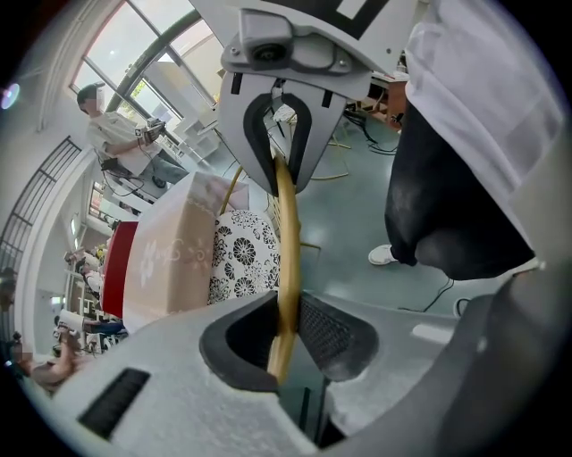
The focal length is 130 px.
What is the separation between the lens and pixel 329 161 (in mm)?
1040

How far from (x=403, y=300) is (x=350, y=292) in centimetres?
29.5

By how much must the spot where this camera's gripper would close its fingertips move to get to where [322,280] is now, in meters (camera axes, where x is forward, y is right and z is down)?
(0.621, 0.197, 0.260)

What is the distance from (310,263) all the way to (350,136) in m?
1.219

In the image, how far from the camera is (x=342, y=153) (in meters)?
1.021

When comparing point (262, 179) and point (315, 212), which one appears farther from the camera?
point (315, 212)

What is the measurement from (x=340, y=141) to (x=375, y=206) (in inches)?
29.19

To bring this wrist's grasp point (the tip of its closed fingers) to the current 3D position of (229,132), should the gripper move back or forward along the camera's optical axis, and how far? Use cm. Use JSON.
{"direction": "back", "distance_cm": 1.9}

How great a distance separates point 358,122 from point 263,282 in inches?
65.71

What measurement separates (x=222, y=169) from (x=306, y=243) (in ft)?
5.233

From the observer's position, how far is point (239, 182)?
528 mm

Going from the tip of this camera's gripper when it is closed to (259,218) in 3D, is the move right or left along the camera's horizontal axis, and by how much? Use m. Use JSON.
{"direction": "left", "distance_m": 0.096}

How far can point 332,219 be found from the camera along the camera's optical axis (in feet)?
2.783

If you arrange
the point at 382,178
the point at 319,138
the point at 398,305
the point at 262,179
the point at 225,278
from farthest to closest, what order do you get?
the point at 382,178
the point at 398,305
the point at 225,278
the point at 262,179
the point at 319,138

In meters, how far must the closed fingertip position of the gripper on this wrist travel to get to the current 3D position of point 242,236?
0.369

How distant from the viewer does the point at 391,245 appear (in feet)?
1.993

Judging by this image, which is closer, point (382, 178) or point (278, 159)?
point (278, 159)

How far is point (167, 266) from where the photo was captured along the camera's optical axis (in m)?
0.272

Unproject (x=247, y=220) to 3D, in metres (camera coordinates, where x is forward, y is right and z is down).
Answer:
(0.447, -0.134, -0.019)

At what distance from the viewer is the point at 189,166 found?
235.4 cm

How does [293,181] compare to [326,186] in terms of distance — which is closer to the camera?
[293,181]

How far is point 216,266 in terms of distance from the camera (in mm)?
431

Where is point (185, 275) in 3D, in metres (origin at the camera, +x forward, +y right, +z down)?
(0.292, -0.262, 0.128)

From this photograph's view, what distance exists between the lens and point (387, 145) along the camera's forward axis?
0.899 meters

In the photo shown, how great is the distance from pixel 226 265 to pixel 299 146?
445 millimetres

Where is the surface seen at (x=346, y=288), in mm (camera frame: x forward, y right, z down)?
(666, 327, 343)

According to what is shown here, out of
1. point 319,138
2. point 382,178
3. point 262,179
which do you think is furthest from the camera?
point 382,178
